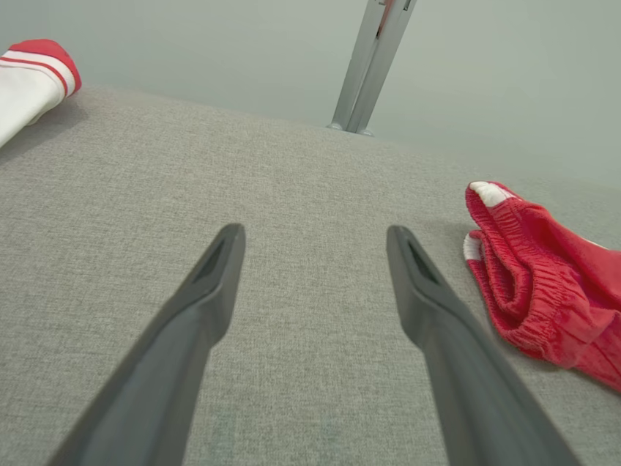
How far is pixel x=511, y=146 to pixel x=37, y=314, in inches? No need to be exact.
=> about 34 inches
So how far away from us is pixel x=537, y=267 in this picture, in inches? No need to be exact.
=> about 9 inches
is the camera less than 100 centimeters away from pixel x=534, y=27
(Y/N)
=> Y
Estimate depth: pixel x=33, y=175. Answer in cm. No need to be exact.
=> about 24 centimeters
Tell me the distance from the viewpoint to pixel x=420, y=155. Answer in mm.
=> about 415 millimeters
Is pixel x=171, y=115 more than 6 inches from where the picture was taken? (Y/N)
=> Y
